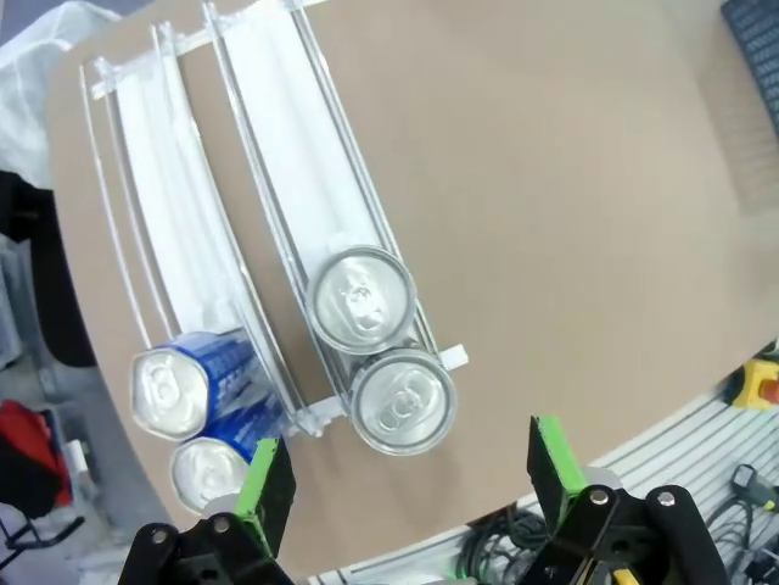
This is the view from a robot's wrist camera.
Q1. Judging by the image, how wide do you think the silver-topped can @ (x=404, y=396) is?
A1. Roughly 5.4 centimeters

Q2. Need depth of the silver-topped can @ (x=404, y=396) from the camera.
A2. Roughly 21.6 centimeters

